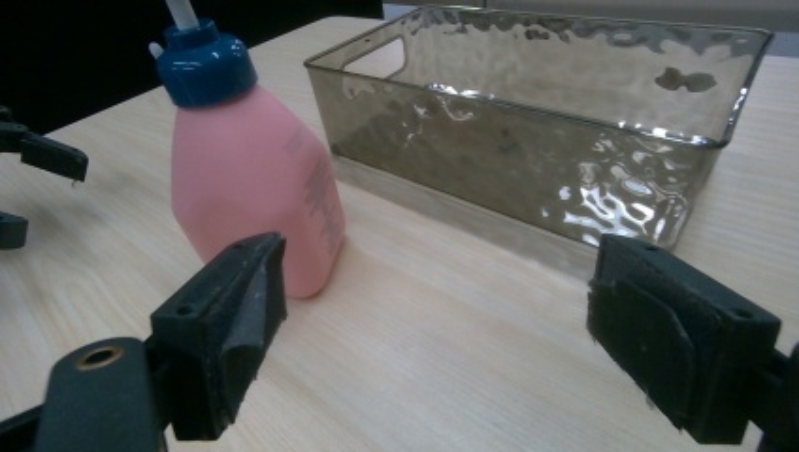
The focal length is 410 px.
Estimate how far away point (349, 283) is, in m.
0.238
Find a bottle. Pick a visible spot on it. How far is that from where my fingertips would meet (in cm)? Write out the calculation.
Where the fingertips would meet: at (431, 249), depth: about 11.2 cm
Bottle: at (253, 183), depth: about 18.0 cm
Ahead = object depth - fingertip depth = 18.0 - 11.2 = 6.8 cm
Right of the fingertips: about -7.3 cm
Down from the fingertips: about -2.5 cm
Distance = sqrt(ahead^2 + right^2 + down^2) = sqrt(6.8^2 + (-7.3)^2 + (-2.5)^2) = 10.3 cm
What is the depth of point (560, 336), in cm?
19.6
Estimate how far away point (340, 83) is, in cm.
28.4
